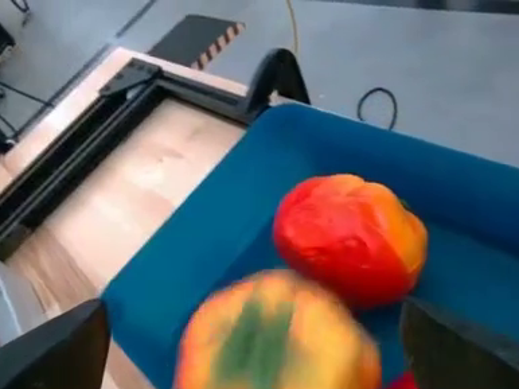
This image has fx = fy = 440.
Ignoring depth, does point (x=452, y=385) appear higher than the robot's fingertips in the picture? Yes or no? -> No.
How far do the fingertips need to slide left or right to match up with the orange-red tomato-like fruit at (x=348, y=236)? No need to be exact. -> 2 inches to the right.
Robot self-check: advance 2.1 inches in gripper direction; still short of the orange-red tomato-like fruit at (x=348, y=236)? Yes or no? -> Yes.
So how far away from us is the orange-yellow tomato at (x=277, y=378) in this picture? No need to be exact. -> 7 inches.
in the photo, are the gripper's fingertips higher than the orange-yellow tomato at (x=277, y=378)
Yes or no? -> Yes.
